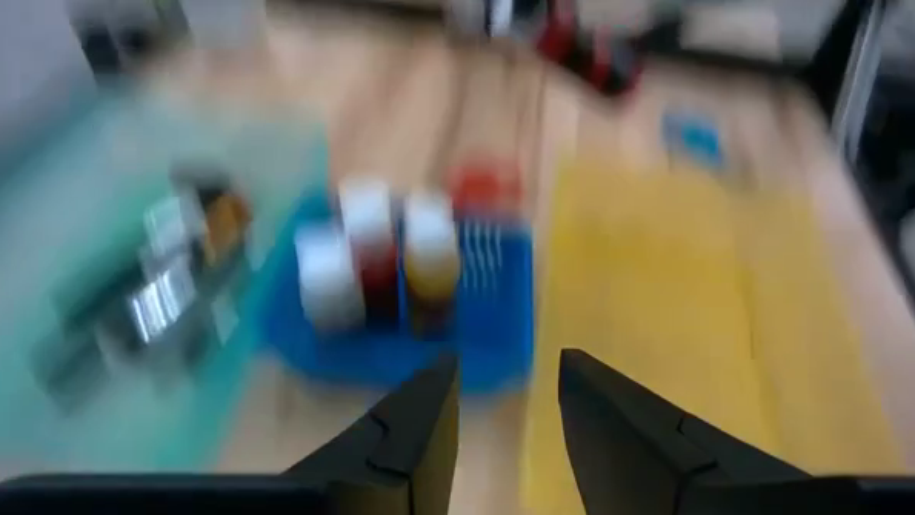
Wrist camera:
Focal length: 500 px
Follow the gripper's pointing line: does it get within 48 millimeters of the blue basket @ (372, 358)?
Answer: No
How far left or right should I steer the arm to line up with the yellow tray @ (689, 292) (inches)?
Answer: Just about 6.3 inches to the right.
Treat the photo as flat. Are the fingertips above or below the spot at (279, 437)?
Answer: The fingertips appear above the spot at (279, 437) in the photo.
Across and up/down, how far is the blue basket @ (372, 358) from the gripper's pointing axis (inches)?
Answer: Shift 2.4 inches to the left and 3.0 inches down.
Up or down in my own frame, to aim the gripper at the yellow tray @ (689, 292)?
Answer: To aim directly at the yellow tray @ (689, 292), the end effector must shift, in its own frame, down.
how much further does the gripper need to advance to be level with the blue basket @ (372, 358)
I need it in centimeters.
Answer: I'd say 14.4 centimeters.
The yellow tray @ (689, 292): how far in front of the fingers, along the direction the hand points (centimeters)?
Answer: Looks like 26.0 centimeters.
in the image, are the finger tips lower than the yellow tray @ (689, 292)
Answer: Yes.
